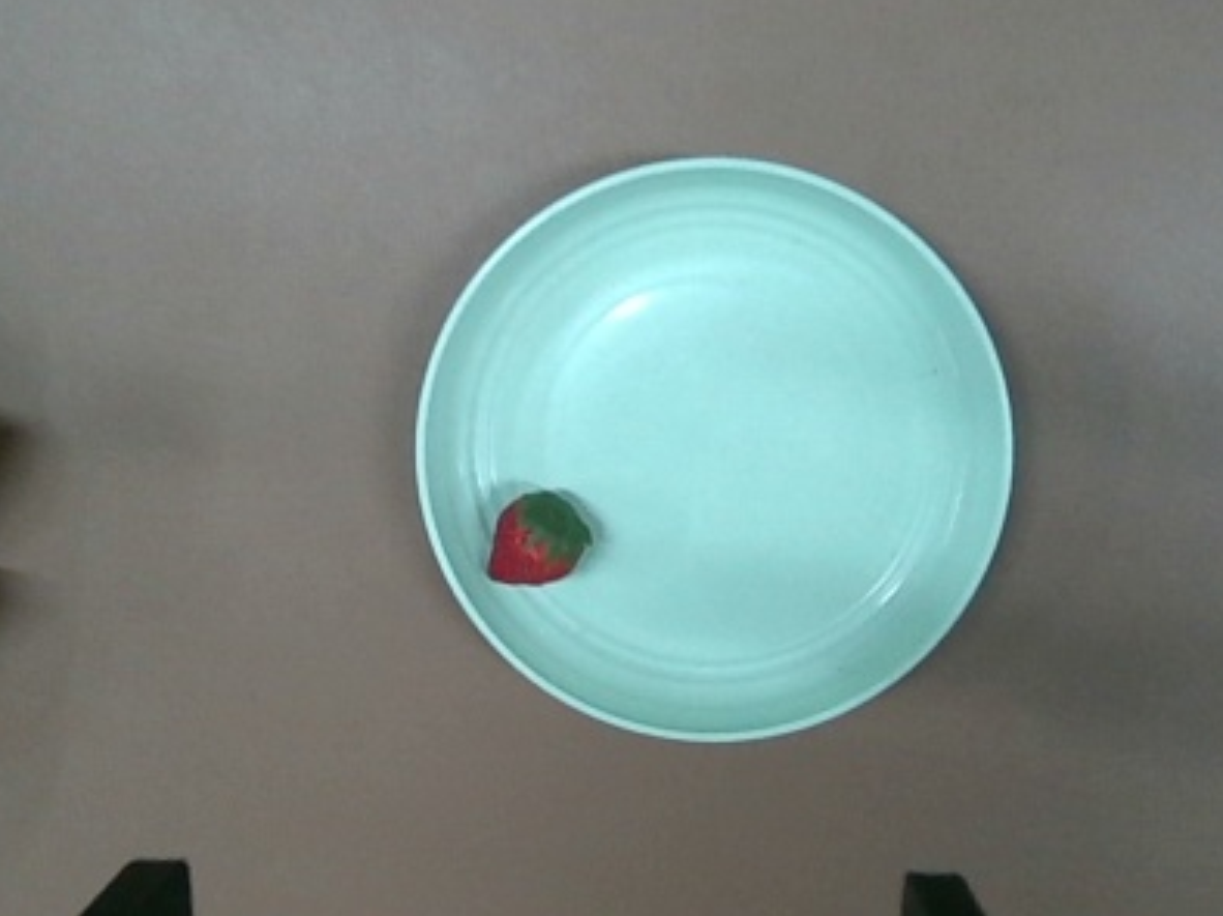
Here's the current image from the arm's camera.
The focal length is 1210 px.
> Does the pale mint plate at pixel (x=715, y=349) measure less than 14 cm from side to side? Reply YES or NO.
NO
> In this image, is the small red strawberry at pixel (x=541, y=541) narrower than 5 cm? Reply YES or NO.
YES
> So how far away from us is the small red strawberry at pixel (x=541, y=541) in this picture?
approximately 40.8 cm
